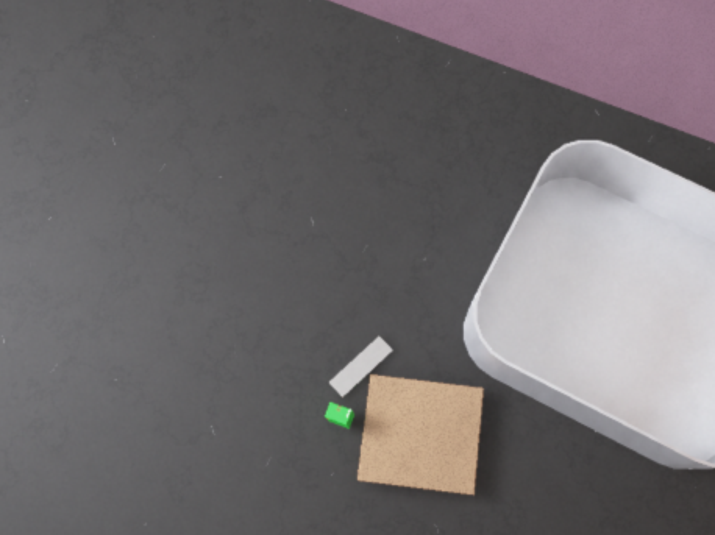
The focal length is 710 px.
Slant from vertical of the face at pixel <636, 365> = 90°
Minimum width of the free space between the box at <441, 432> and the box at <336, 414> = 1.3 cm
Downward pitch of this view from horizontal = 73°
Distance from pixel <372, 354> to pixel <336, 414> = 9.0 cm
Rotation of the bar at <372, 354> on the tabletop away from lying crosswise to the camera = 43°
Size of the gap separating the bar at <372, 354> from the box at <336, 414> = 1.3 cm
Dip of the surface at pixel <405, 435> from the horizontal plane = 0°
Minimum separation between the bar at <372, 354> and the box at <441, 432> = 0.5 cm
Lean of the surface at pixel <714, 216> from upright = 0°
